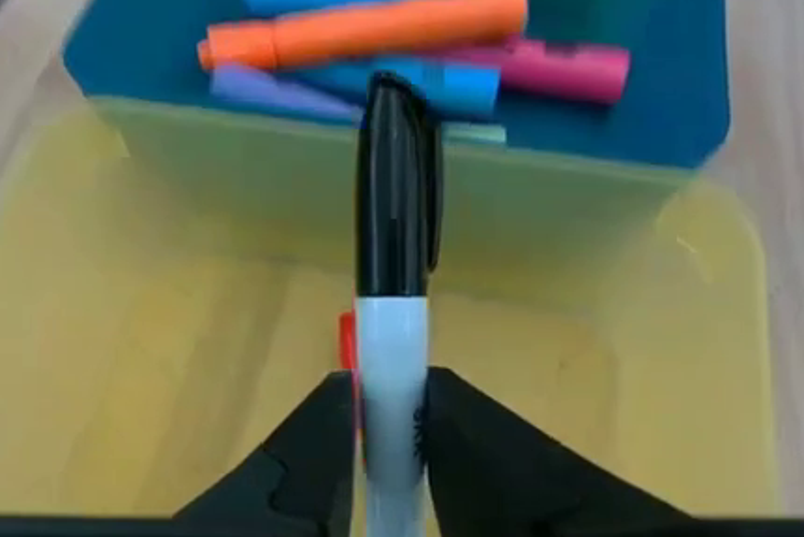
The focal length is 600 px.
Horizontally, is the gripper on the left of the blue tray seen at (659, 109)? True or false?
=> true
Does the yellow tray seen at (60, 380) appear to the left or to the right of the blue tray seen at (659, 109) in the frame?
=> left
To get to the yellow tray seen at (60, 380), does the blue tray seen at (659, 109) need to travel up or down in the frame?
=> down
